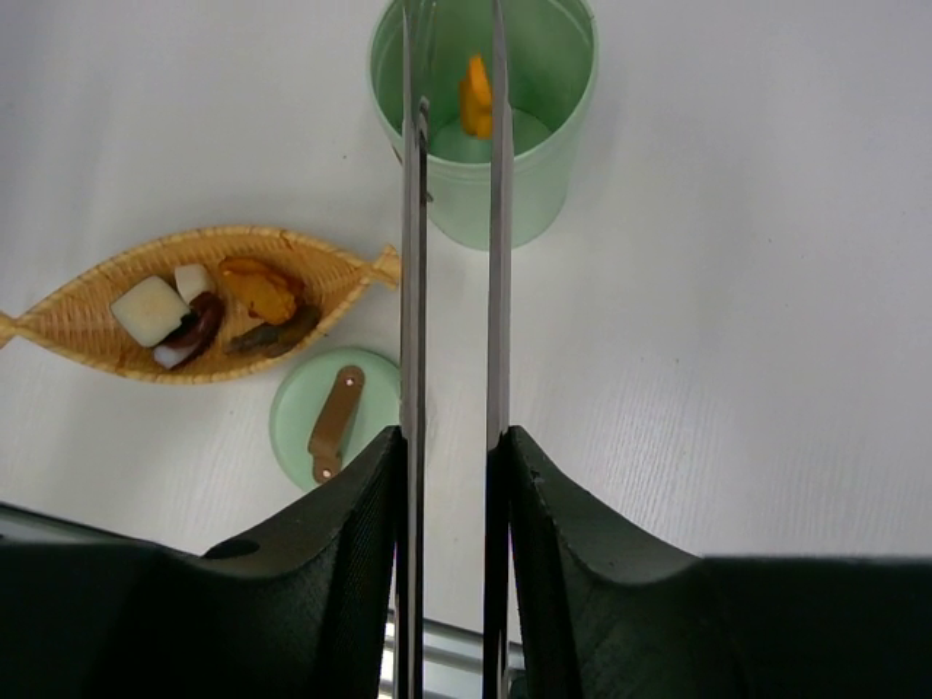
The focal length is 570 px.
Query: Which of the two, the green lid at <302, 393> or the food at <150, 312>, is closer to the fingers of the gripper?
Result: The green lid.
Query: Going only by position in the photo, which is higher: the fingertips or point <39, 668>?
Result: The fingertips.
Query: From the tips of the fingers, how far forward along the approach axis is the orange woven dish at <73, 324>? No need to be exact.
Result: About 19 cm.
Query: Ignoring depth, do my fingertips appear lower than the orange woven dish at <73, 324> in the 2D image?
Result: Yes.
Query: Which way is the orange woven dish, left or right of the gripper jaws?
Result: Left.
